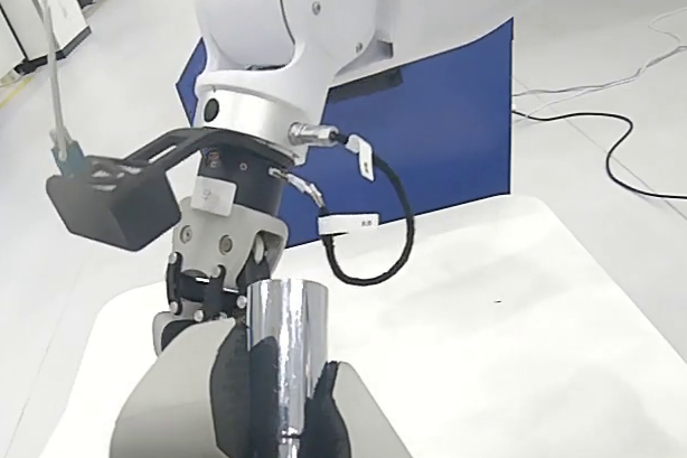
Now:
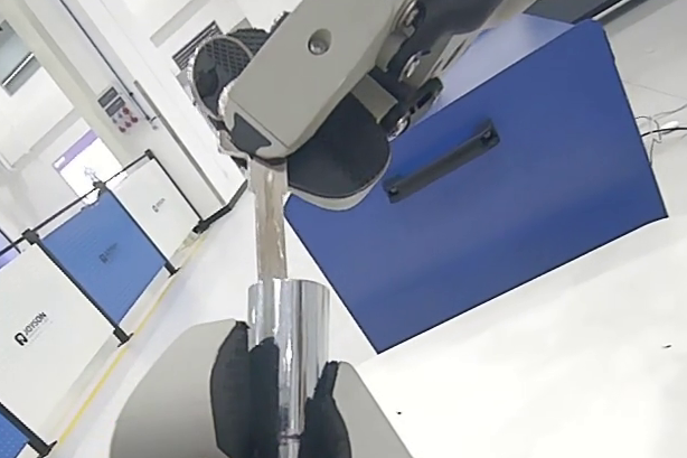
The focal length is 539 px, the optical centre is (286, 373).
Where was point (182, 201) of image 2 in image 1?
[6, 28]
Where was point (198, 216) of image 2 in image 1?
[23, 53]
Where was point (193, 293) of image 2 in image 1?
[8, 145]
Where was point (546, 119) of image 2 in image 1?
[445, 75]
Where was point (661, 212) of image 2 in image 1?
[507, 187]
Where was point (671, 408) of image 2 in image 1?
[495, 350]
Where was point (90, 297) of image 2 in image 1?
out of view
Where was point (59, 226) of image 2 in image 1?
out of view
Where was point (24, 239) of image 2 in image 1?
out of view
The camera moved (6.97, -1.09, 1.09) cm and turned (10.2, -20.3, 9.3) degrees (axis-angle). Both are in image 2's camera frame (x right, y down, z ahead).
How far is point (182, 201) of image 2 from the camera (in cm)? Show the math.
Match in image 1: (6, 28)
Lens distortion: too large to triangulate
Depth ≈ 659.3 cm
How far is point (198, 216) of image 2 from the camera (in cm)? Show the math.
Match in image 1: (23, 53)
Lens distortion: too large to triangulate
Depth ≈ 677.1 cm
